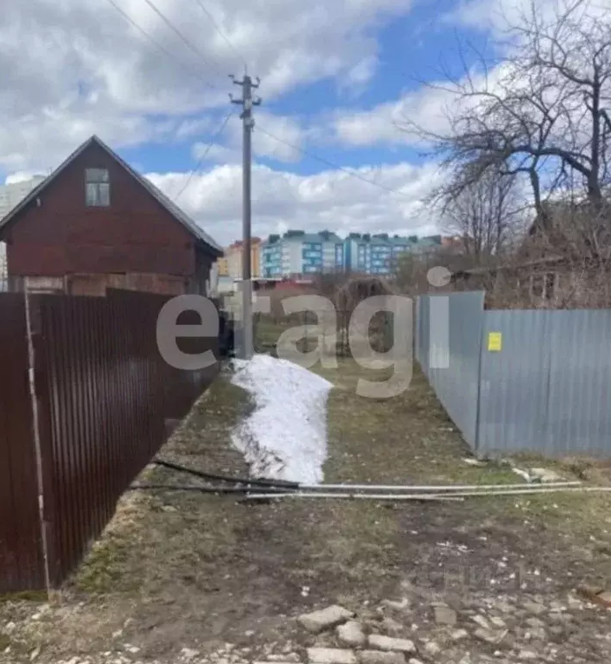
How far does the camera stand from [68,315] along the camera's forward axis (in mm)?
3129

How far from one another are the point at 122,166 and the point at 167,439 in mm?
12319

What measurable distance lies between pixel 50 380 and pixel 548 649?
9.32 ft

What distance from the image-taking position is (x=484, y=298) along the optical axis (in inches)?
241

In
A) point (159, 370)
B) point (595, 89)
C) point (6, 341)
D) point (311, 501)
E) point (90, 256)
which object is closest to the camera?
point (6, 341)

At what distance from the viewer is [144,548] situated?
358 cm

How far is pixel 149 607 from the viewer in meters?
2.87

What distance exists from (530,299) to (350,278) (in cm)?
1629

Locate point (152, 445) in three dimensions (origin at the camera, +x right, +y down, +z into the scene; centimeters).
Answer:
(-153, 113, 540)

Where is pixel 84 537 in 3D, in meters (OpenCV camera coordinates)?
(-1.36, 1.27, 3.33)

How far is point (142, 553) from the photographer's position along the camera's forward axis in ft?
11.6

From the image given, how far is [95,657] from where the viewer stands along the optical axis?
7.97 ft

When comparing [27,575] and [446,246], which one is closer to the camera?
[27,575]

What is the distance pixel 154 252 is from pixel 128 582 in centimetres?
1420

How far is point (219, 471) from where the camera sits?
5.41m

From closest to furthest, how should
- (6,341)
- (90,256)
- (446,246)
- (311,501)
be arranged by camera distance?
(6,341), (311,501), (90,256), (446,246)

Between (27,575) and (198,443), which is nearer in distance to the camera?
(27,575)

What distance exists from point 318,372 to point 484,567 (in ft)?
33.6

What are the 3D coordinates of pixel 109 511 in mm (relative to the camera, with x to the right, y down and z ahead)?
(-1418, 1296, 3900)

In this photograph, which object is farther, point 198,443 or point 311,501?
point 198,443

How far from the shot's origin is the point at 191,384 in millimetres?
7859

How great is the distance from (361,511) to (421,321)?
9.26m

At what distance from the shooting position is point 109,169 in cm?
1641
